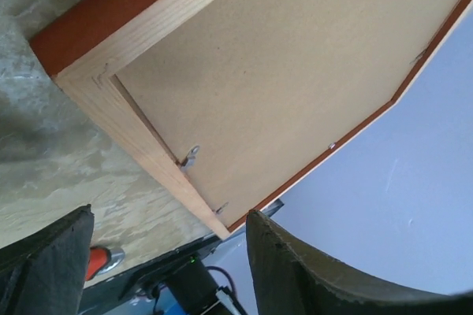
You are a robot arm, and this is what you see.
### What lateral offset do the fingertips have to make up to be aligned with the brown backing board at pixel (286, 62)?
Right 0.065 meters

### Tell me how far into the scene the brown backing board at pixel (286, 62) sits, measured from the camera.
0.196 meters

